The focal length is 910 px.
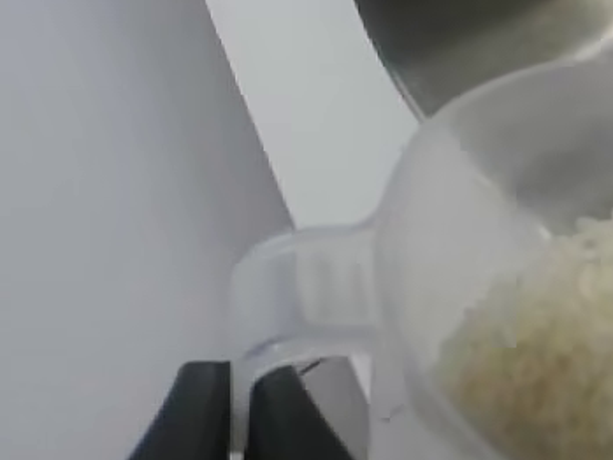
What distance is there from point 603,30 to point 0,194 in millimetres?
315

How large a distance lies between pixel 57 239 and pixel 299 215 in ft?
0.445

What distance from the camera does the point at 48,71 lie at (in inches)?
19.53

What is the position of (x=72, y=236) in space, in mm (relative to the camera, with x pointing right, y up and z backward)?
(-130, -3, -499)

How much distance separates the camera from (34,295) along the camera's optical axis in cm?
48.4

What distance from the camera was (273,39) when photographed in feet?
1.490

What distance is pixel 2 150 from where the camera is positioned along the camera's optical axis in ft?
1.566

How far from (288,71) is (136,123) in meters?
0.116

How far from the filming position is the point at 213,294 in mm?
554

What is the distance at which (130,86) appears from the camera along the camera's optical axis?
527mm

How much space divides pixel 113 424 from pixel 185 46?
0.750 feet

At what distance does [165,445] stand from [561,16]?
25.0cm

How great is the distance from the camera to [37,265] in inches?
19.14

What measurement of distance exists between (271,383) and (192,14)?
1.559ft

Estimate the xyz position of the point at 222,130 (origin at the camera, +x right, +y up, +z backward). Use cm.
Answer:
(-5.3, 6.2, -56.4)

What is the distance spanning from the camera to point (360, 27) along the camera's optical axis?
0.405 meters

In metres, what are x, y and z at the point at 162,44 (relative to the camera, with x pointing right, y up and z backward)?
(-0.087, 0.112, -0.542)

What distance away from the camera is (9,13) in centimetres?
48.4
